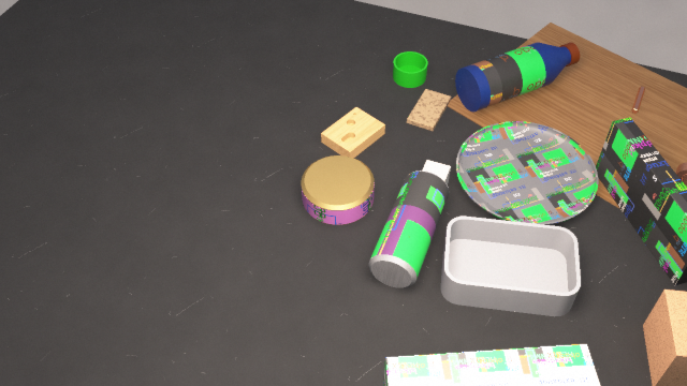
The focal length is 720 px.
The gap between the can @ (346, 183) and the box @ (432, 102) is 5 inches.
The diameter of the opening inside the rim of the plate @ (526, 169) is 6 inches.
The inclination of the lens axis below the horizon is 49°.
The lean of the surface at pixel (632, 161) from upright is 0°.
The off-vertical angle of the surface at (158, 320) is 90°.
